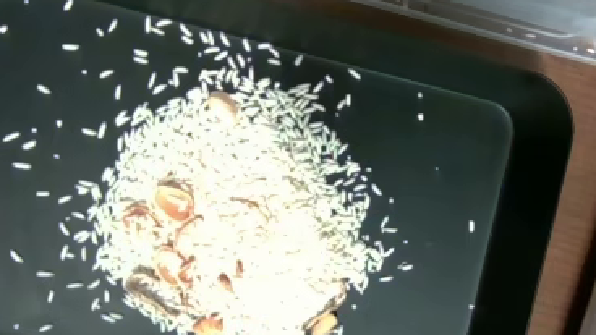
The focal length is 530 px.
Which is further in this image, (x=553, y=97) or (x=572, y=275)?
(x=572, y=275)

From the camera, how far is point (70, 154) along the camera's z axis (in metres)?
0.252

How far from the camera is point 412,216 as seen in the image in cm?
25.7

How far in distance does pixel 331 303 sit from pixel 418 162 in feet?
0.269

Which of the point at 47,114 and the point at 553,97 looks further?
the point at 47,114

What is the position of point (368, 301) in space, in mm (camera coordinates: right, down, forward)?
(36, 67, 258)

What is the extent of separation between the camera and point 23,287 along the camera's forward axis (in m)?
0.254

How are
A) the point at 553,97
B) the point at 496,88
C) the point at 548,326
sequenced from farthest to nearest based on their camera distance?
the point at 548,326 > the point at 496,88 > the point at 553,97

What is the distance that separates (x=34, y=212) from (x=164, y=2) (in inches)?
4.33

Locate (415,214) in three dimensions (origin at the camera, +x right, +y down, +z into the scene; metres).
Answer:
(0.059, 0.024, 0.257)

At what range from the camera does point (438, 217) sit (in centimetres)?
25.8

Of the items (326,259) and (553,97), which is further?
(326,259)

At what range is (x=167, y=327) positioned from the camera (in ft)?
0.836

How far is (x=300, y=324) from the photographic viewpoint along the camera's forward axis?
0.841 ft

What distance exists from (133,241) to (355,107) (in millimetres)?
120

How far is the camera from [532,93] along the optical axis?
0.761ft

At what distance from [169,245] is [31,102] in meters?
0.086

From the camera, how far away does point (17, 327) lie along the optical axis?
0.834 ft

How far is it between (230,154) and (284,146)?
2.5 cm

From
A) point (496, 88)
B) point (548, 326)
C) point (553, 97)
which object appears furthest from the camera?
point (548, 326)

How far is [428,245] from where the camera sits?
25.8 centimetres

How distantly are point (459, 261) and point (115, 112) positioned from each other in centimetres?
17.8

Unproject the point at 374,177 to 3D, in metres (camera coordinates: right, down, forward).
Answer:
(0.038, 0.005, 0.256)
